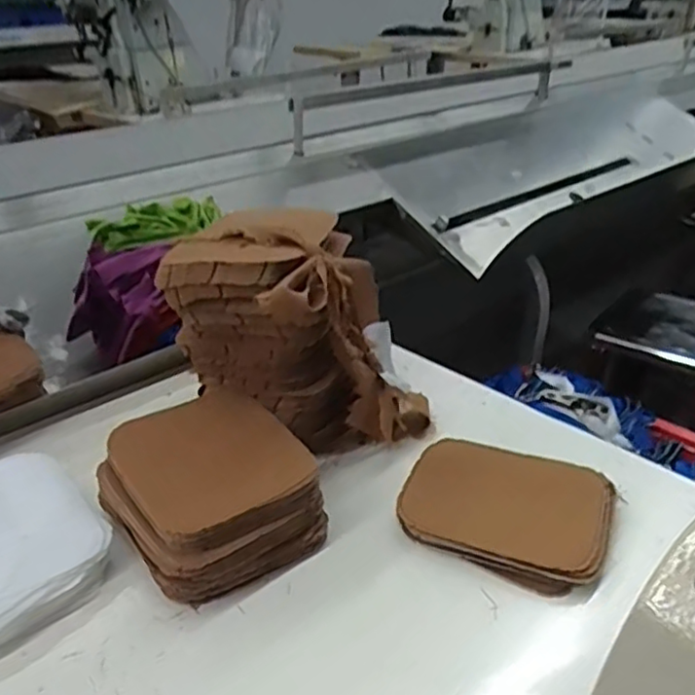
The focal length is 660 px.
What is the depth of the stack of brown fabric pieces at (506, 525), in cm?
49.3
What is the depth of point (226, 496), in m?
0.456
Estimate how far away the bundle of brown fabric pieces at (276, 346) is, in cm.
55.2
